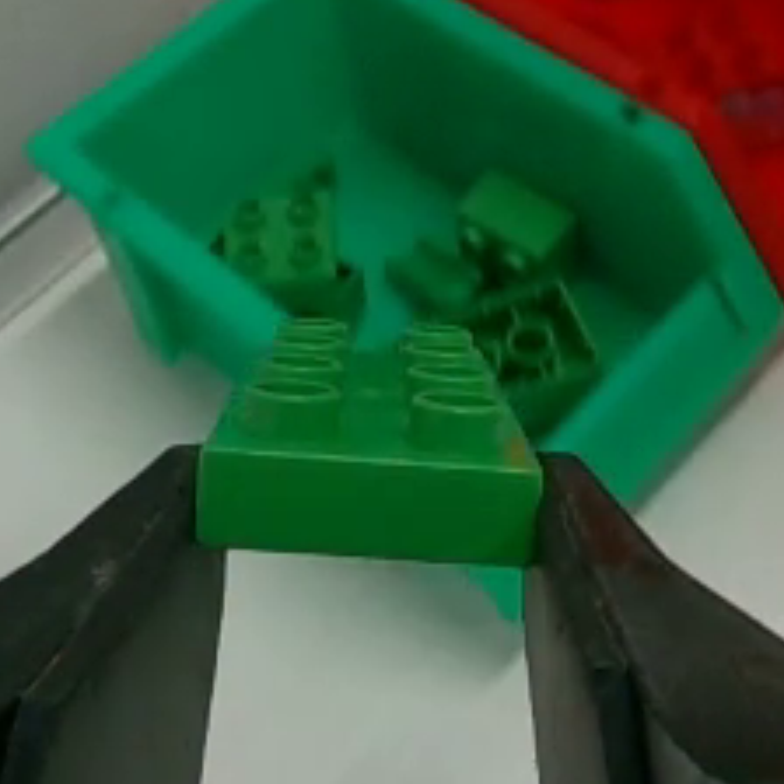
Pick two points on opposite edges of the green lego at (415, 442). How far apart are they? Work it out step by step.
True span ≈ 3.0 cm
Edge pixels: (218, 430), (529, 450)
Span in pixels = sqrt((529 - 218)^2 + (450 - 430)^2) = 312 px
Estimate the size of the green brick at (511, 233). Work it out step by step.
True span ≈ 3.6 cm
Edge pixels: (460, 204), (566, 264)
Span in pixels = sqrt((566 - 460)^2 + (264 - 204)^2) = 122 px
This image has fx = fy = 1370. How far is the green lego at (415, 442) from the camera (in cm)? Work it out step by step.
Distance = focal length * true span / span in pixels = 1370 * 3.0 / 312 = 13.2 cm
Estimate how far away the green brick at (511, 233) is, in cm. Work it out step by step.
Distance = focal length * true span / span in pixels = 1370 * 3.6 / 122 = 40.4 cm
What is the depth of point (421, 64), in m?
0.417
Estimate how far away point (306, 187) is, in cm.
43.9
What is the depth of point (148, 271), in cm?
37.5
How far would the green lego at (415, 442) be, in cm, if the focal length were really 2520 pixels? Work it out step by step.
Distance = focal length * true span / span in pixels = 2520 * 3.0 / 312 = 24.2 cm
